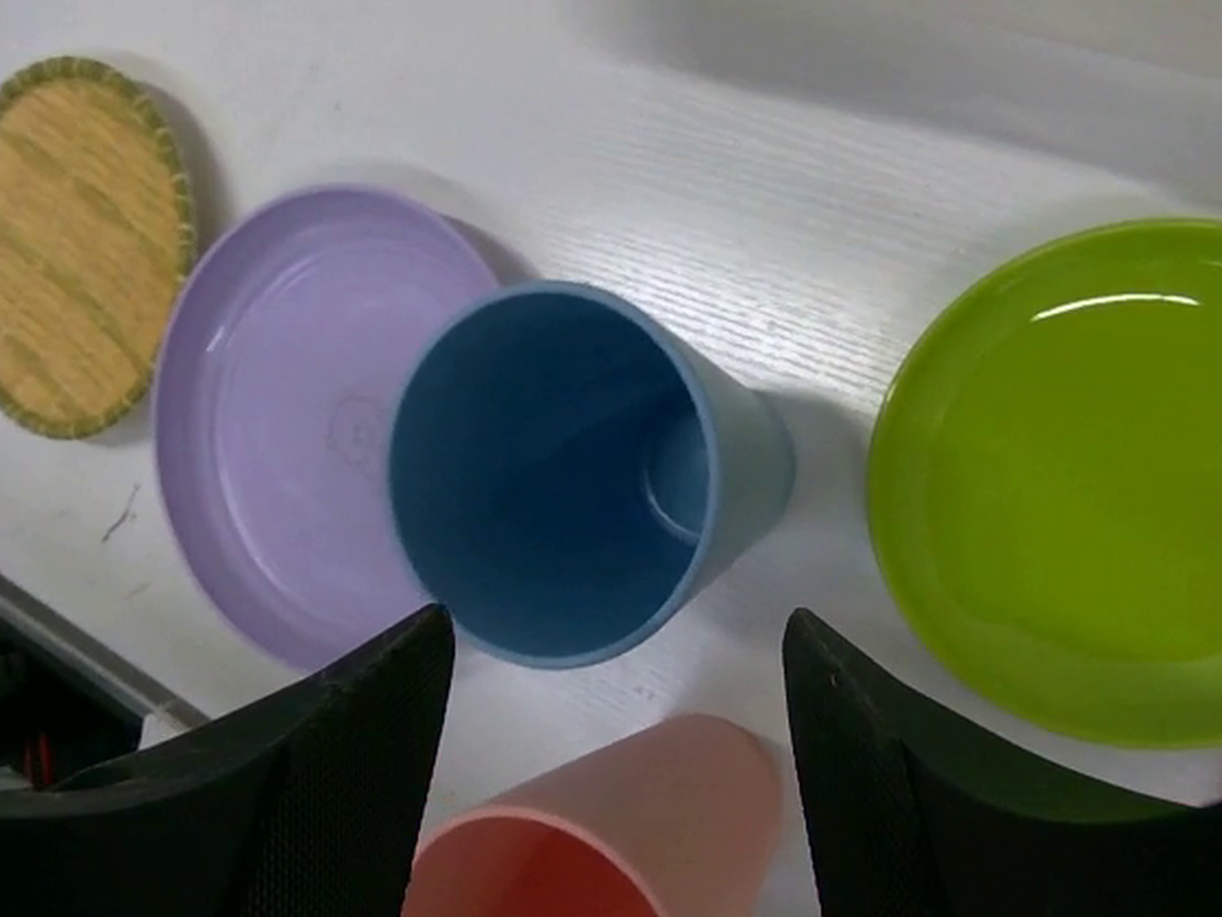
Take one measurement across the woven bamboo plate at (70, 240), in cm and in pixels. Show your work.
Physical span ≈ 17.9 cm
Edge pixels: (2, 410), (125, 77)
Span in the image = sqrt((125 - 2)^2 + (410 - 77)^2) = 355 px
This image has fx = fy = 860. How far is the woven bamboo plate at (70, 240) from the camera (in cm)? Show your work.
Distance from the camera = focal length * physical span / span in the image = 860 * 17.9 / 355 = 43.4 cm
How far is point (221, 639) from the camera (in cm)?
41.1
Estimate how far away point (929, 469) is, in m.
0.273
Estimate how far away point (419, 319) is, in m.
0.349
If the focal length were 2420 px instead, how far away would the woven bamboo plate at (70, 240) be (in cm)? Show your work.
Distance from the camera = focal length * physical span / span in the image = 2420 * 17.9 / 355 = 122.0 cm
